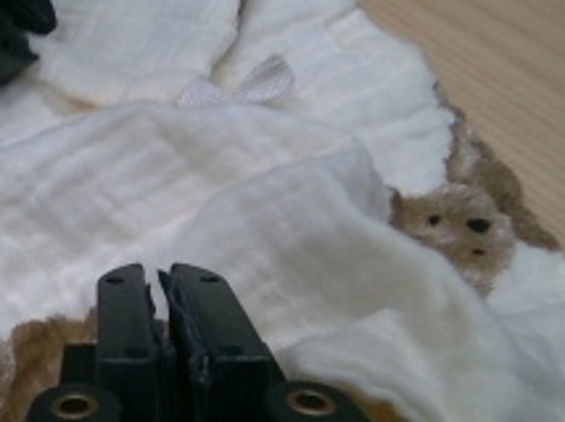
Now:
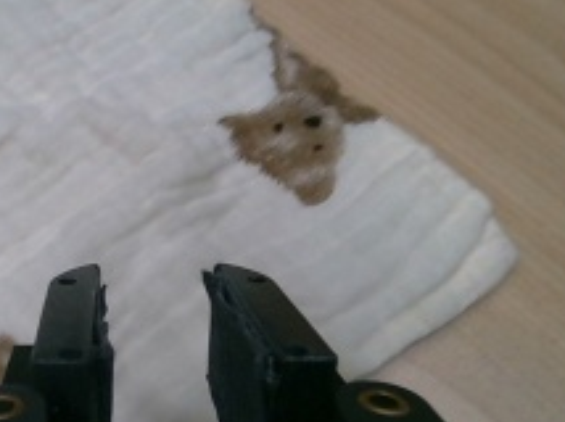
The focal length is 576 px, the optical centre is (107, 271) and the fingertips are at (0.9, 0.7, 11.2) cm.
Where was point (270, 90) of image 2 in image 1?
[437, 178]
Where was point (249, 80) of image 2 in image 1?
[415, 161]
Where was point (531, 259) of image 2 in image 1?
out of view
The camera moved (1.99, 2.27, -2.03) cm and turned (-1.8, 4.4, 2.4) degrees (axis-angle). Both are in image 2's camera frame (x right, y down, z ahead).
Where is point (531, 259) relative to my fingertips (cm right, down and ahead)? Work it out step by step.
Match in image 1: out of view, so can't triangulate
Depth ≈ 14.8 cm
Right of the camera = (x - centre x) * depth / focal length = (531 - 107) * 14.8 / 576 = 10.9 cm
Down from the camera = (y - centre y) * depth / focal length = (259 - 271) * 14.8 / 576 = -0.3 cm
From the fingertips = (right, down, depth) - fingertips = (10.9, -0.3, 14.8) - (0.9, 0.7, 11.2) = (10.0, -1.0, 3.6) cm
Is that point where the fingertips would close? no
